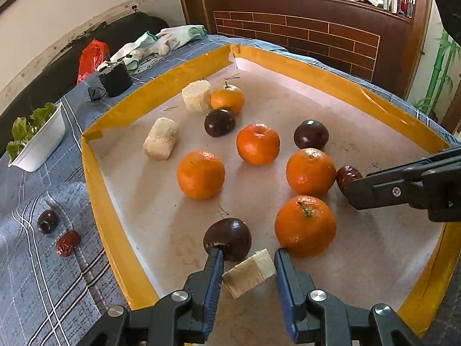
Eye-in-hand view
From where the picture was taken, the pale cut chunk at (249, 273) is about 11 cm away.
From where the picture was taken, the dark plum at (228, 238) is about 13 cm away.
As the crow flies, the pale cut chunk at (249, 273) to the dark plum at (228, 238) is 3 cm.
